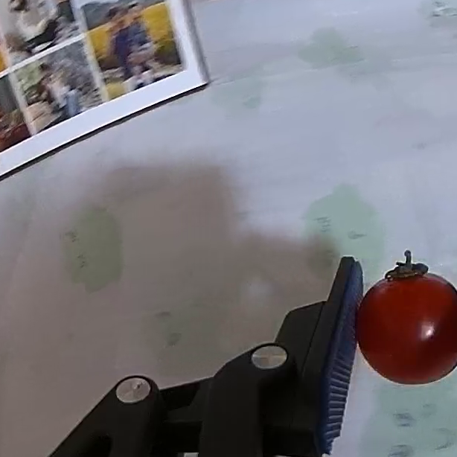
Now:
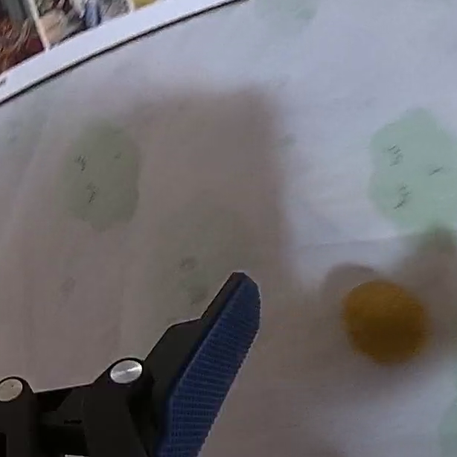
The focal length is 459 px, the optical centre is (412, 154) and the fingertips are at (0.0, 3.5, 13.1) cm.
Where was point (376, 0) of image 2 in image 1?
[313, 86]
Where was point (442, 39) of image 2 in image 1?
[369, 116]
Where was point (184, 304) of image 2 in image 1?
[163, 347]
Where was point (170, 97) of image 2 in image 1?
[142, 177]
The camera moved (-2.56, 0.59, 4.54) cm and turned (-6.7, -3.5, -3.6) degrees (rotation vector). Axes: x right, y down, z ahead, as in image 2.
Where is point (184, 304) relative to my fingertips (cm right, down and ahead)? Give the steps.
In image 1: (163, 347)
Lens distortion: too large to triangulate
Depth by eye ~ 15.0 cm
Right of the camera ~ -8.5 cm
Down from the camera ~ 5.6 cm
From the fingertips = (right, down, depth) - fingertips = (-8.5, 5.6, 15.0) - (0.0, 3.5, 13.1) = (-8.5, 2.1, 1.9) cm
Would the fingertips close on that exact spot? no
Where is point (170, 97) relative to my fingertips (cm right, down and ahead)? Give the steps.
In image 1: (142, 177)
Lens distortion: too large to triangulate
Depth by eye ~ 22.1 cm
Right of the camera ~ -13.0 cm
Down from the camera ~ -3.0 cm
From the fingertips = (right, down, depth) - fingertips = (-13.0, -3.0, 22.1) - (0.0, 3.5, 13.1) = (-13.0, -6.5, 9.0) cm
Would the fingertips close on that exact spot? no
